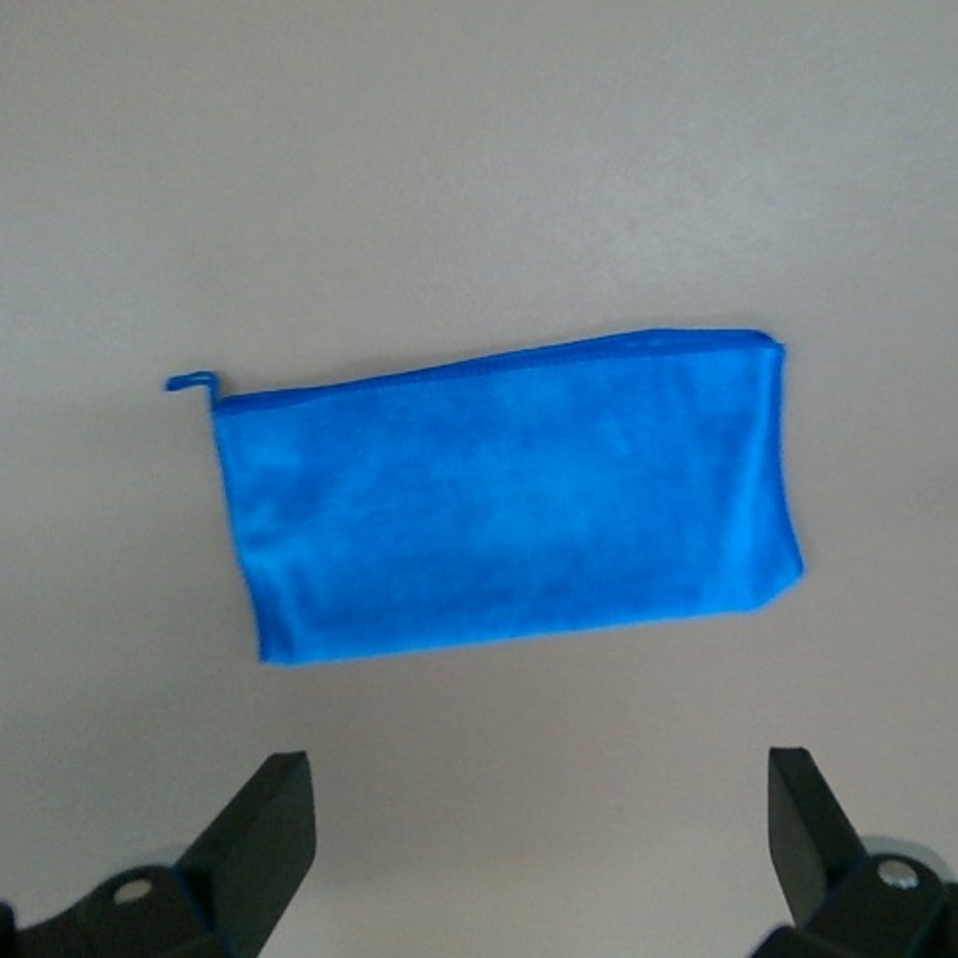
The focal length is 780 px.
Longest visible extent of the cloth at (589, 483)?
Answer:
27.8 cm
